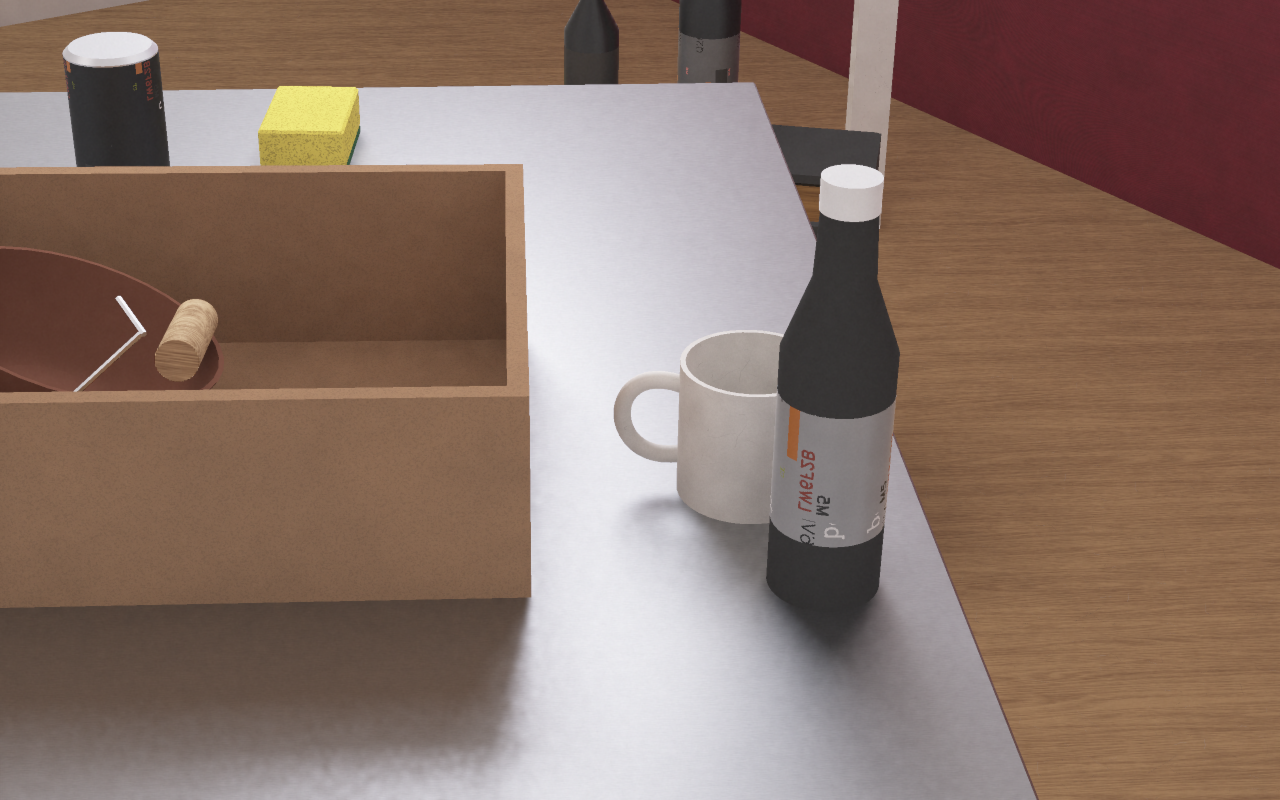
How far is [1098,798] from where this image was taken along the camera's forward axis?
2362 mm

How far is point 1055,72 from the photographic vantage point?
397.1 centimetres

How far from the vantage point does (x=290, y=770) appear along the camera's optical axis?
93.3 cm

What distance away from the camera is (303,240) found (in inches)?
49.88

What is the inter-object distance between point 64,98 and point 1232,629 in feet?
5.539

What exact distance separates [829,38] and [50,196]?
342.0 cm

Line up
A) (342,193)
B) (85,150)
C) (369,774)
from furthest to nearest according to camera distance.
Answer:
1. (85,150)
2. (342,193)
3. (369,774)

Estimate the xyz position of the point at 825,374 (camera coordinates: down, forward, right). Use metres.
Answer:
(-0.012, 0.987, 0.090)

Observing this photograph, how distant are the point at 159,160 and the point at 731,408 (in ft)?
1.875

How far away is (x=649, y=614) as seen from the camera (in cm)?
104.7

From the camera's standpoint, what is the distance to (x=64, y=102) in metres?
1.675

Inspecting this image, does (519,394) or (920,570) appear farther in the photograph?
(920,570)

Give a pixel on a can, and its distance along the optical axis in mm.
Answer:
[116,101], 1423 mm

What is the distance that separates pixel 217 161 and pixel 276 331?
12.67 inches

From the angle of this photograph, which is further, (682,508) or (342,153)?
(342,153)

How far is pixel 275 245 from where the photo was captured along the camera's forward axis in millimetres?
1267

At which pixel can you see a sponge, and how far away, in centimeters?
(310, 126), 153.5 centimeters

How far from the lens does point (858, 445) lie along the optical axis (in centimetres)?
100.6

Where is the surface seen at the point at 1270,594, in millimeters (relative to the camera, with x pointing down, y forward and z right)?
(263, 2739, 852)
